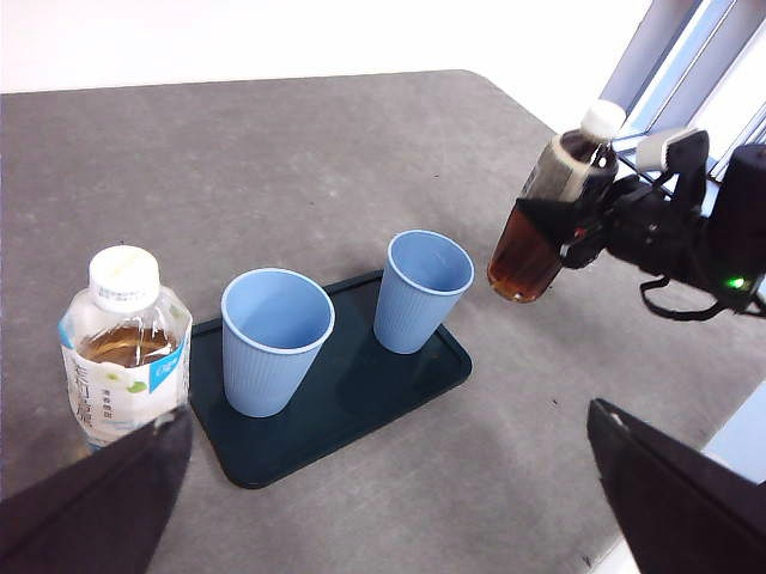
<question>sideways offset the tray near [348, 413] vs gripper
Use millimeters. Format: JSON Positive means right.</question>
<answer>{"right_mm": -40}</answer>
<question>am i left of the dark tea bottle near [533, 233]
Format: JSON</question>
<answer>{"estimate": true}</answer>
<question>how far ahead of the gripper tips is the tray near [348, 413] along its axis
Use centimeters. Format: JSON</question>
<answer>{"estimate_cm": 31.4}</answer>
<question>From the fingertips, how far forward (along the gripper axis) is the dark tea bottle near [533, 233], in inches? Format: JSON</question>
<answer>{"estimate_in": 15.5}</answer>
